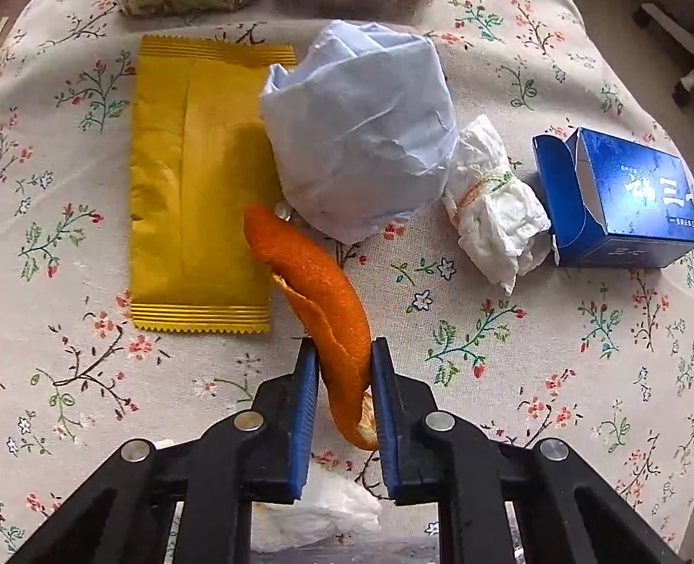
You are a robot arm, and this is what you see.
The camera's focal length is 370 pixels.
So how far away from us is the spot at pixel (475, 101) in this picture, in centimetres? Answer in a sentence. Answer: From the viewpoint of this photo, the spot at pixel (475, 101) is 17.4 cm away.
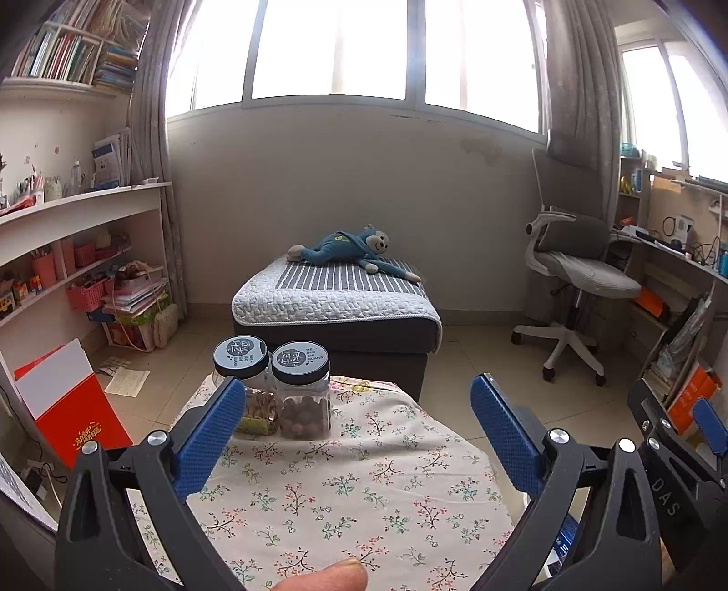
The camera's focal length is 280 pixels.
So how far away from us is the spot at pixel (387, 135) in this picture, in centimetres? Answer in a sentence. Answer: From the viewpoint of this photo, the spot at pixel (387, 135) is 107.5 cm away.
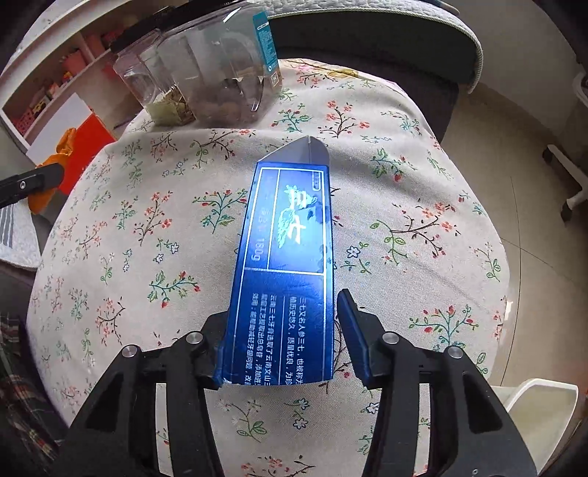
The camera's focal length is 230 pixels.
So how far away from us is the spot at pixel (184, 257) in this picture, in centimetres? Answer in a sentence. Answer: From the viewpoint of this photo, the spot at pixel (184, 257) is 16.7 cm away.
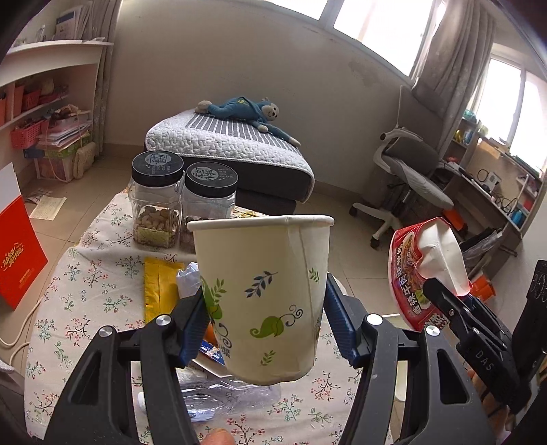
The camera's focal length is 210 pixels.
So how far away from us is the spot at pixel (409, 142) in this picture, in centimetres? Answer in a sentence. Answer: From the viewpoint of this photo, the spot at pixel (409, 142) is 102.1 cm away.
